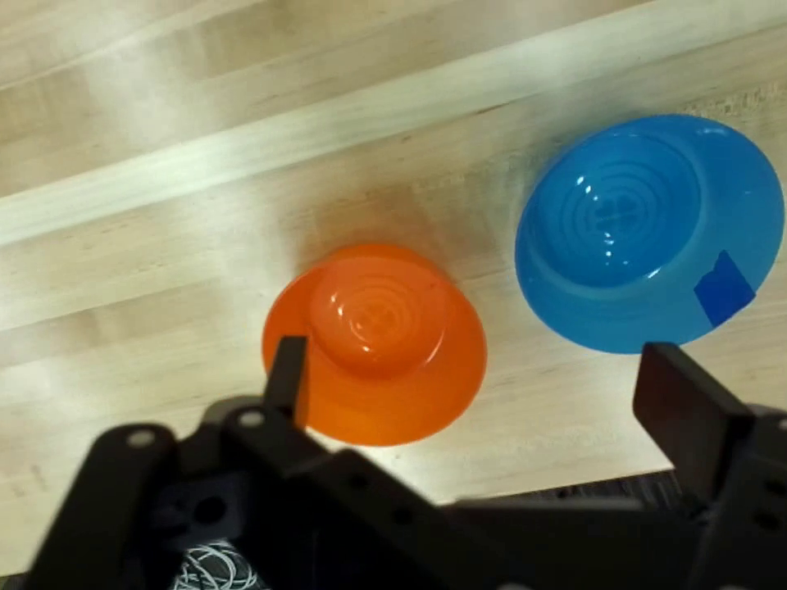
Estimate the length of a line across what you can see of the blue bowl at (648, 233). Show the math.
Actual size ≈ 13.4 cm
Edges: (515, 261), (784, 205)
Apparent size = √((784 − 515)² + (261 − 205)²) = 275 px
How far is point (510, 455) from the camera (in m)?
0.406
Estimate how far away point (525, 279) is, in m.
0.312
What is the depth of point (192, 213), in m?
0.344
